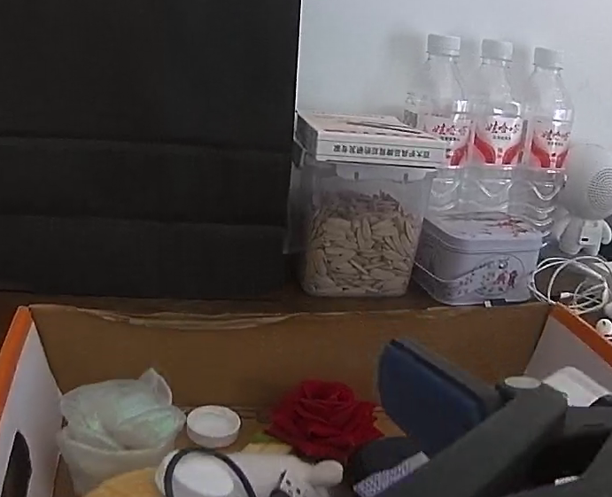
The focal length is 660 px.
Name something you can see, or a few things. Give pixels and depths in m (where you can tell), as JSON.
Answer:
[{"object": "black USB cable", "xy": [282, 485]}, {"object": "orange cardboard box", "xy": [287, 344], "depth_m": 0.372}, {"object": "crumpled plastic bag", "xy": [120, 419], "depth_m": 0.283}, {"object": "white bottle cap", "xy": [212, 423], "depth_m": 0.359}, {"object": "black paper bag", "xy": [143, 87], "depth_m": 0.484}]

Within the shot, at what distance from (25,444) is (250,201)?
296 mm

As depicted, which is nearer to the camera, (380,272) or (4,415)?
(4,415)

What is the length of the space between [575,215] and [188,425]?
51.4 centimetres

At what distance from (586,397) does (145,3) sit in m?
0.404

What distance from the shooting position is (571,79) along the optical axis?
0.688m

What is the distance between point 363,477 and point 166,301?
0.281 m

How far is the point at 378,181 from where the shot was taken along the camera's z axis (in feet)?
1.751

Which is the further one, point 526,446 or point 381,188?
point 381,188

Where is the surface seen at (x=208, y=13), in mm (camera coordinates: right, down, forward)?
(-71, -178, 476)

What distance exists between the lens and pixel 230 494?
0.242 meters

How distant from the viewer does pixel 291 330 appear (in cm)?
37.0

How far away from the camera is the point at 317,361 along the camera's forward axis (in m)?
0.382

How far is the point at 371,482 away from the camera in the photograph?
28.6cm

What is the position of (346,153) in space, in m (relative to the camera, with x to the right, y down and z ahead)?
(0.030, -0.067, 0.473)

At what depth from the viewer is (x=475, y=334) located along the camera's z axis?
405 millimetres

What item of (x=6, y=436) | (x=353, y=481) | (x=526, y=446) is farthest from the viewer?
(x=353, y=481)

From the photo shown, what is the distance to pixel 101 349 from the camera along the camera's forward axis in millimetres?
348
